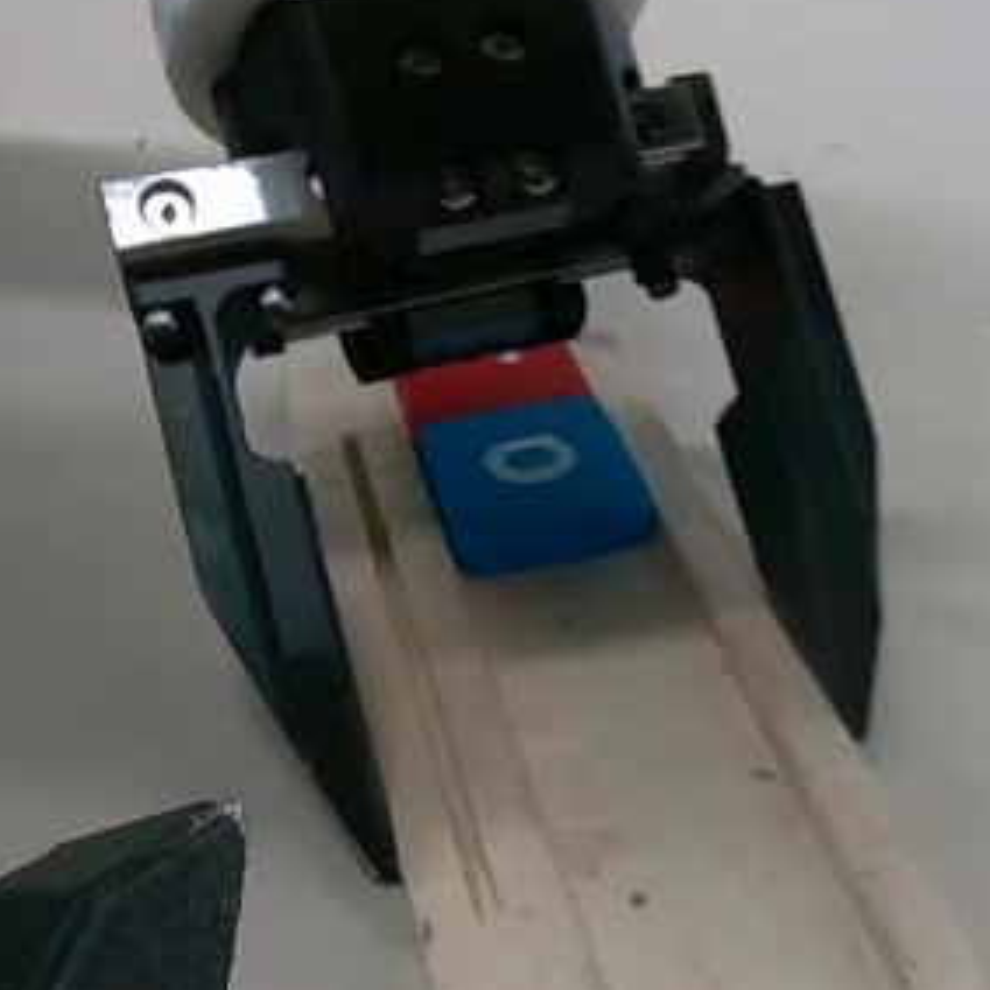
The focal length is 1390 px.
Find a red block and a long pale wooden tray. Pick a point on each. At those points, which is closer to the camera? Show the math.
Red block: pixel (488, 390), depth ~ 24.0 cm
Long pale wooden tray: pixel (683, 921), depth ~ 17.3 cm
Compare the depths: 17.3 < 24.0
Closer: long pale wooden tray
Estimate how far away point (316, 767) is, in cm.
17.7
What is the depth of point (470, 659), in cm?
20.4
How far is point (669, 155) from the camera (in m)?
0.190
